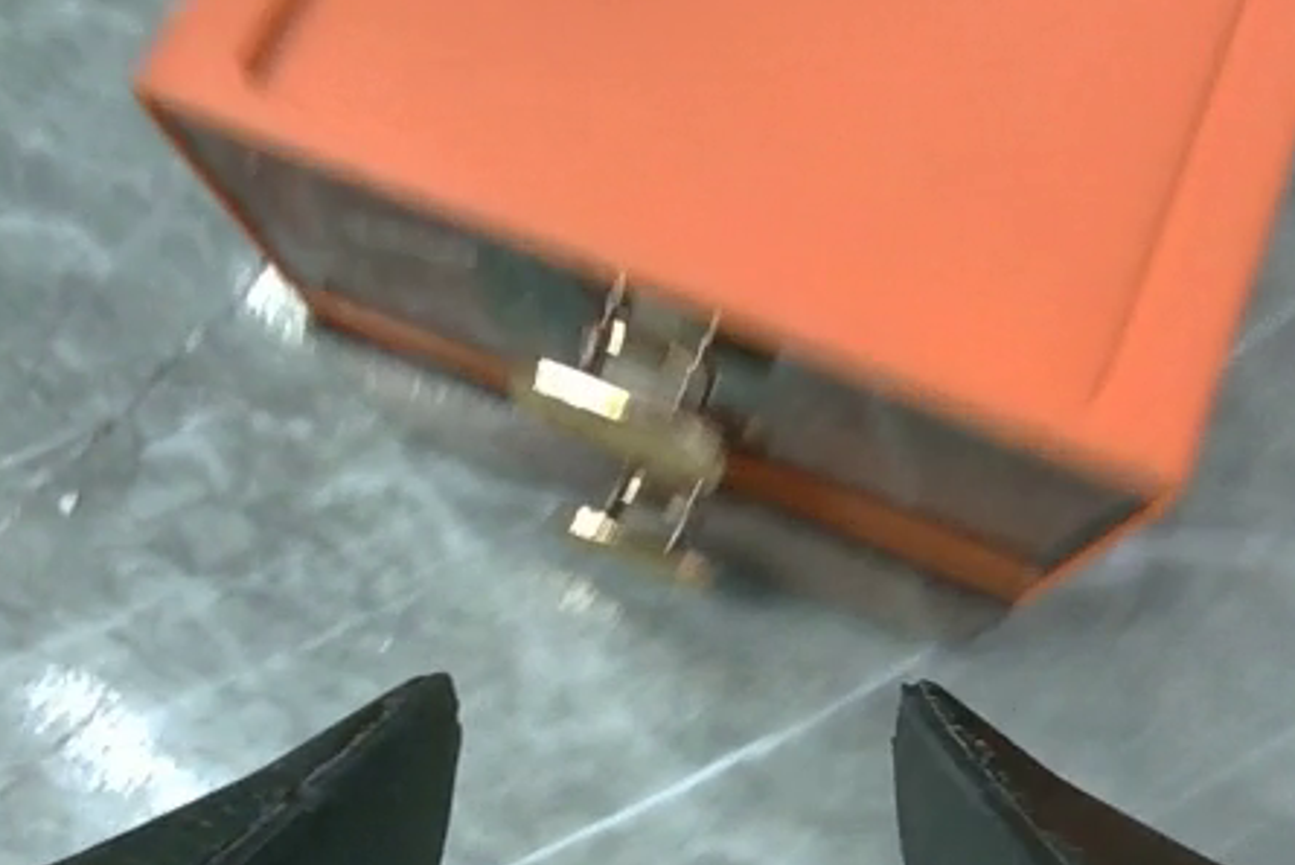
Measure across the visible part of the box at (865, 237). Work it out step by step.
Physical size ≈ 17.0 cm
Endpoints: (254, 237), (1264, 237)
Apparent size = 1264 − 254 = 1010 px
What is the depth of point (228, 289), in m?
0.321
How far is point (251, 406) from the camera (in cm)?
31.4
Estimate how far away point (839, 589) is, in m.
0.302
